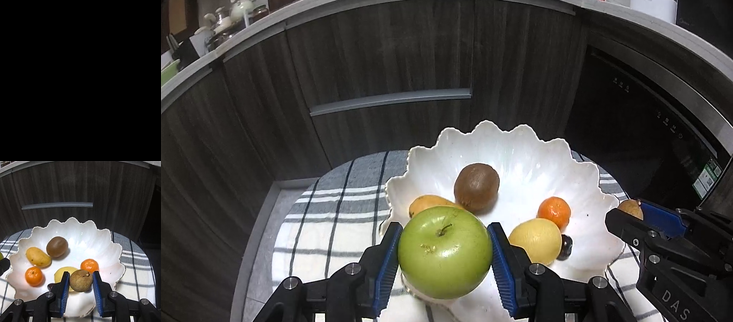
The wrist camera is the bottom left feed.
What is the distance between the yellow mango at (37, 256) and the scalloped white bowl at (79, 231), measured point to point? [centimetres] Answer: Roughly 14.6 centimetres.
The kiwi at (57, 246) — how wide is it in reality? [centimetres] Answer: I'd say 6.3 centimetres.
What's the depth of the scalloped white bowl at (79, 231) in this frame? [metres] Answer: Roughly 0.327 metres from the viewpoint.
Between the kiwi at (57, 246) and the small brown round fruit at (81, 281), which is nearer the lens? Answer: The small brown round fruit sits closer.
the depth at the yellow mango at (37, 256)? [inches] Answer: It's roughly 10.4 inches from the lens.
